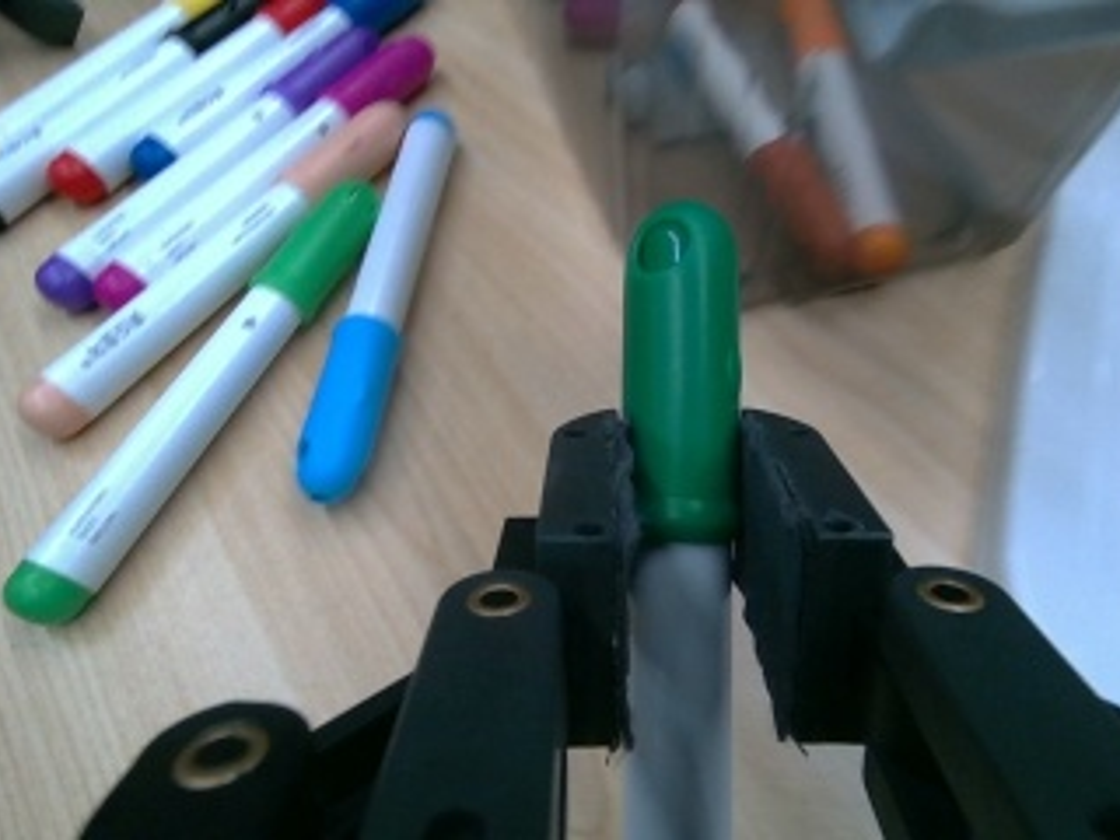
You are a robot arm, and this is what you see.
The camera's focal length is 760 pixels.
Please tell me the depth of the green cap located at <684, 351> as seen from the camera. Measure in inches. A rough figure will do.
Somewhere near 4 in.
